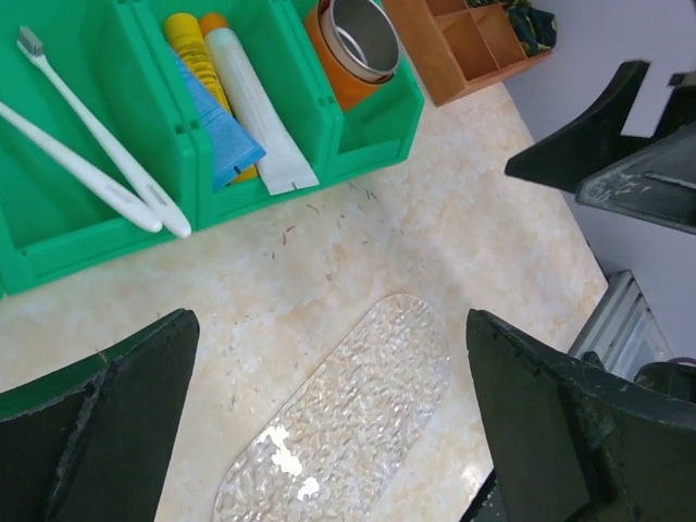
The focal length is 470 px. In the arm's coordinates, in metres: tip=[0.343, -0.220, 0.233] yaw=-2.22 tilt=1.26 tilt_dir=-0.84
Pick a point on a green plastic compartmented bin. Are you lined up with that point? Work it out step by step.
Green plastic compartmented bin: pixel (3, 241)
Spot straight below the gripper: (169, 379)
Offset right in the picture ≈ -0.106 m
Offset up in the picture ≈ 0.059 m
Picture right, in the arm's axes = (cos(yaw), sin(yaw)) = (cos(-2.22), sin(-2.22)) = (-0.605, -0.797)
Picture up, in the arm's axes = (-sin(yaw), cos(yaw)) = (0.797, -0.605)
Move = offset right × picture right + offset up × picture up = -0.106 × (-0.605, -0.797) + 0.059 × (0.797, -0.605) = (0.111, 0.049) m
New position = tip + move = (0.343, -0.220) + (0.111, 0.049) = (0.454, -0.171) m
Distance to move = √(0.111² + 0.049²) = 0.121 m
Lined up (within 0.02 m)? 0.121 ≥ 0.02, so no
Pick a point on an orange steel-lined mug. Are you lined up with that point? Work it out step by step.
Orange steel-lined mug: pixel (349, 26)
Spot straight below the gripper: (169, 379)
Offset right in the picture ≈ 0.100 m
Offset up in the picture ≈ 0.295 m
Picture right, in the arm's axes = (cos(yaw), sin(yaw)) = (cos(-2.22), sin(-2.22)) = (-0.605, -0.797)
Picture up, in the arm's axes = (-sin(yaw), cos(yaw)) = (0.797, -0.605)
Move = offset right × picture right + offset up × picture up = 0.100 × (-0.605, -0.797) + 0.295 × (0.797, -0.605) = (0.175, -0.258) m
New position = tip + move = (0.343, -0.220) + (0.175, -0.258) = (0.518, -0.478) m
Distance to move = √(0.175² + (-0.258)²) = 0.312 m
Lined up (within 0.02 m)? 0.312 ≥ 0.02, so no
